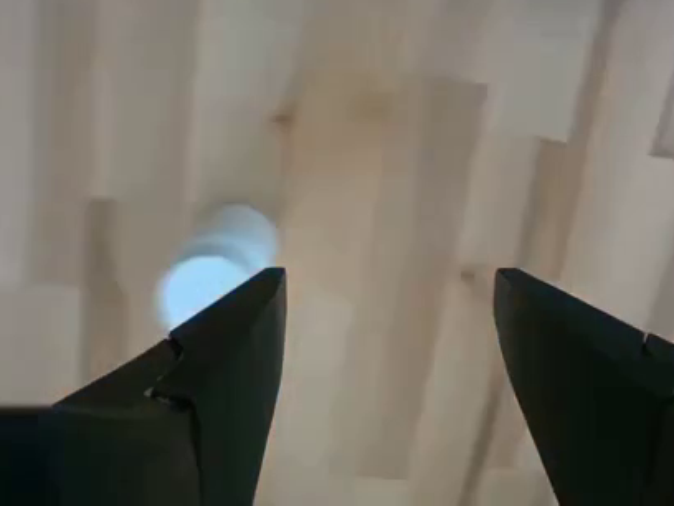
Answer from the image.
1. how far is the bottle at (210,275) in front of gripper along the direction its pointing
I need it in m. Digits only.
0.073
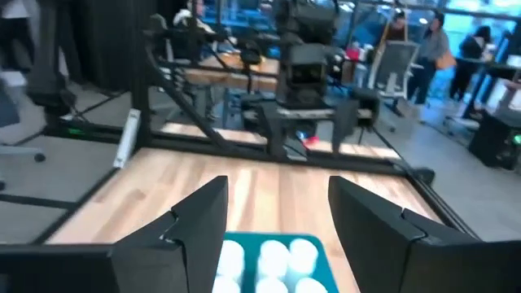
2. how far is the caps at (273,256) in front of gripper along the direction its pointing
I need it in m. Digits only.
0.175
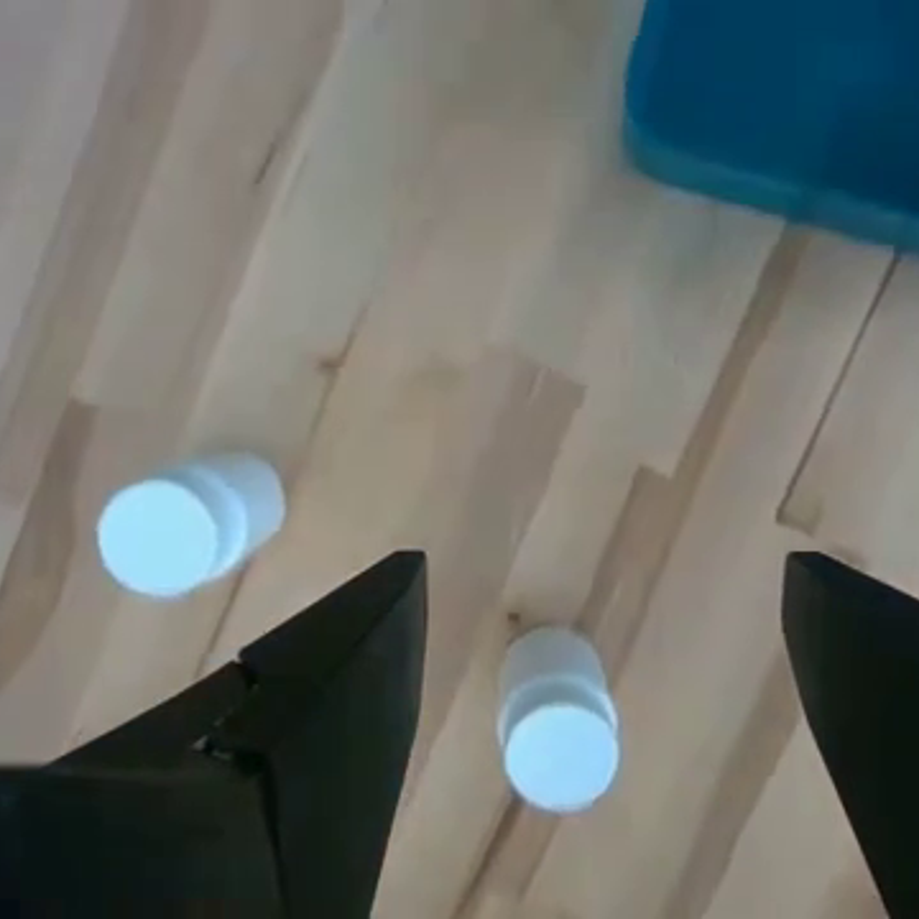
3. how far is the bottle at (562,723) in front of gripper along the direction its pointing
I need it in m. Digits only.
0.115
